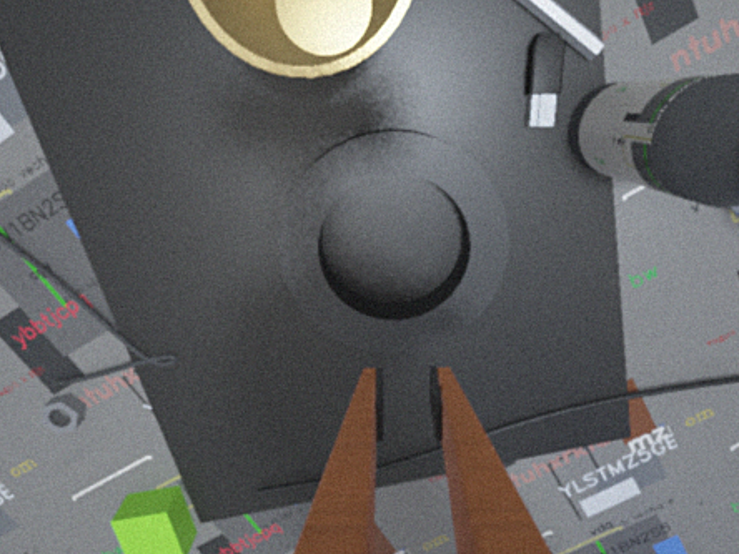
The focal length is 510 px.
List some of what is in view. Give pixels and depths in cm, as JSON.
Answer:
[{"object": "nut", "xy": [62, 420], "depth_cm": 31.0}, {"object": "cup", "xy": [300, 4], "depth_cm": 23.5}, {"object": "plug", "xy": [543, 77], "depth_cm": 23.8}, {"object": "bottle", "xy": [699, 137], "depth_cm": 15.9}, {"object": "block", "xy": [155, 528], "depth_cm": 31.3}]

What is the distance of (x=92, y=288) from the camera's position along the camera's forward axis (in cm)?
28.7

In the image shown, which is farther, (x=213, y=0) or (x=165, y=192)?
(x=165, y=192)

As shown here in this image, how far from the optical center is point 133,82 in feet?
0.819

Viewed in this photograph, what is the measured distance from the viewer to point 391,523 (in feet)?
1.126

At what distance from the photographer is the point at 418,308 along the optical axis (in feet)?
0.898

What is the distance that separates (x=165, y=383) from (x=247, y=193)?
0.125 m

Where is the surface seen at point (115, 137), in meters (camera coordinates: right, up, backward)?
(-0.127, 0.070, -0.258)

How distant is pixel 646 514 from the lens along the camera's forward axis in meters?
0.343

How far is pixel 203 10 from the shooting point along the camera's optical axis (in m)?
0.152

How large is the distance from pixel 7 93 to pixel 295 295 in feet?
0.561

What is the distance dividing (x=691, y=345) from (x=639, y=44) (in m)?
0.176

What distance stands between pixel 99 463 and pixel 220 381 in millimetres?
100

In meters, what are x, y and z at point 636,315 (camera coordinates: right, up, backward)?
(0.156, -0.022, -0.295)

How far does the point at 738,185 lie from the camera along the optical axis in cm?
15.4

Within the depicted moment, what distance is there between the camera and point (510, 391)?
30.7 cm

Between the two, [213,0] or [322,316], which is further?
[322,316]
